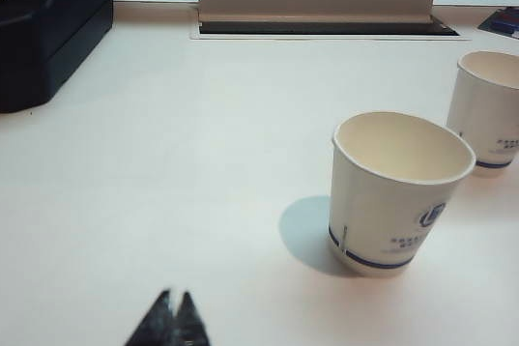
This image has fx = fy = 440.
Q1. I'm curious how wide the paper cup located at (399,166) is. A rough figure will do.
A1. About 6 cm

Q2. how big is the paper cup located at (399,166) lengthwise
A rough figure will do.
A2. About 10 cm

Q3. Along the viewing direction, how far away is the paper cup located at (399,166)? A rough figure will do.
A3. About 29 cm

